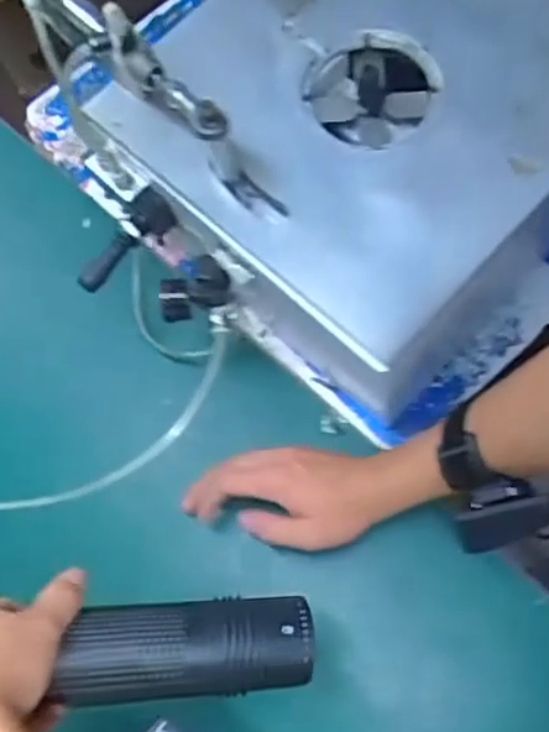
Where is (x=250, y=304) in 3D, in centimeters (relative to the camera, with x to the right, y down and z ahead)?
(-1.9, -5.3, 69.3)

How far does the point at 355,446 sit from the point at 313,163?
0.232 metres

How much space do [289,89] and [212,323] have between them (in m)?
0.180

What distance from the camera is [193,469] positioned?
649 millimetres

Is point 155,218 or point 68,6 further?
point 155,218

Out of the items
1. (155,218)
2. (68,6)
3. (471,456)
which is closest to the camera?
(471,456)

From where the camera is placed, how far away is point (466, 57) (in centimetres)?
57.0

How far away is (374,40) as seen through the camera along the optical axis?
23.44 inches

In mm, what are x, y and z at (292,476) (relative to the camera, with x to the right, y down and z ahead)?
(14, 81, 571)

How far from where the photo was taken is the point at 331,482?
56.4 cm

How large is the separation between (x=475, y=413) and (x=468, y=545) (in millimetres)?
94

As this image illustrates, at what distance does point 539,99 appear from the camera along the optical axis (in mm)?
557

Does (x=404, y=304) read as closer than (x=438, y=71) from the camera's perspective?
Yes

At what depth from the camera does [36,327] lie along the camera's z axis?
769mm

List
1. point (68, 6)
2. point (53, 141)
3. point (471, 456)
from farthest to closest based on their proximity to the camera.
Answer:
point (53, 141), point (68, 6), point (471, 456)

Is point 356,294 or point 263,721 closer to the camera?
point 356,294

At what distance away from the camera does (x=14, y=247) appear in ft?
2.402

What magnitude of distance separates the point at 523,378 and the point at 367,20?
302mm

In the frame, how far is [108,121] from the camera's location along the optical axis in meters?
0.593

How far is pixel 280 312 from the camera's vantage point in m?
0.687

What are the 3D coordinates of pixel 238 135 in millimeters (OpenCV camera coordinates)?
(-24, -162, 566)

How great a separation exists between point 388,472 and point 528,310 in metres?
0.217

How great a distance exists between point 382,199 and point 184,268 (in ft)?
0.805
